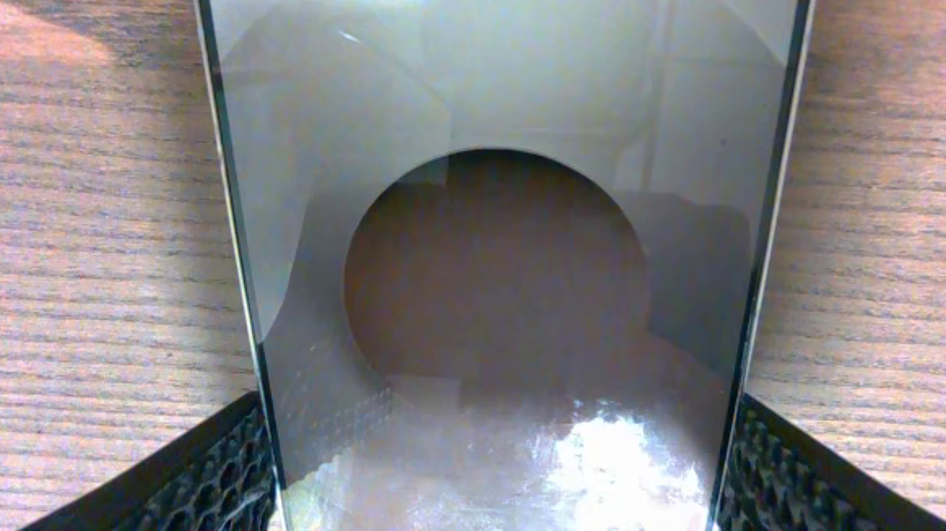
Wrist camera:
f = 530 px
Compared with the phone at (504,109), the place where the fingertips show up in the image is lower.
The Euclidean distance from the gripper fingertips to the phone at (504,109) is 56 mm.
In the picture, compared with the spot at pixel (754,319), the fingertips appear lower.
